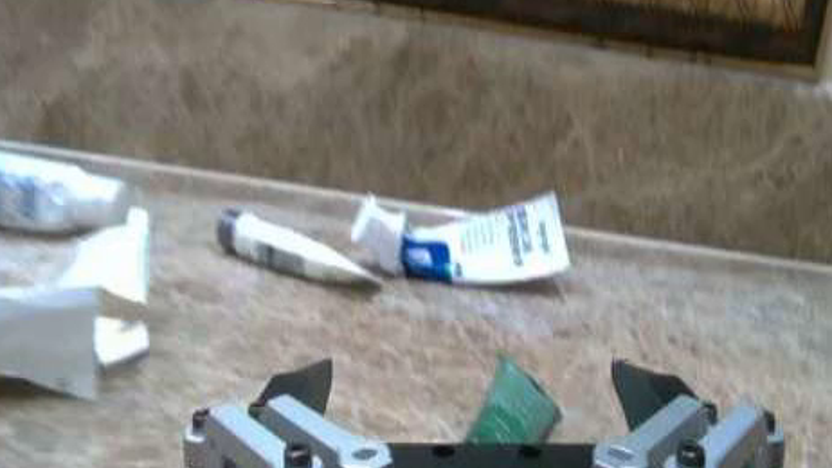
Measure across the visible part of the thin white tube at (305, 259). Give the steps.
Real span ≈ 11.3 cm
Edges: (216, 223), (373, 287)
Span in the image = √((373 - 216)² + (287 - 223)²) = 170 px
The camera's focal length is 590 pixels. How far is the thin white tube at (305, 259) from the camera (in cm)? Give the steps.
Distance from the camera = focal length · real span / span in the image = 590 · 11.3 / 170 = 39.2 cm
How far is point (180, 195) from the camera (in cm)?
48.2
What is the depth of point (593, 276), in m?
0.449
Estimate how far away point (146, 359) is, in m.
0.293
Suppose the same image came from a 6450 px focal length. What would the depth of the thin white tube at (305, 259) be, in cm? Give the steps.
Distance from the camera = focal length · real span / span in the image = 6450 · 11.3 / 170 = 428.7 cm
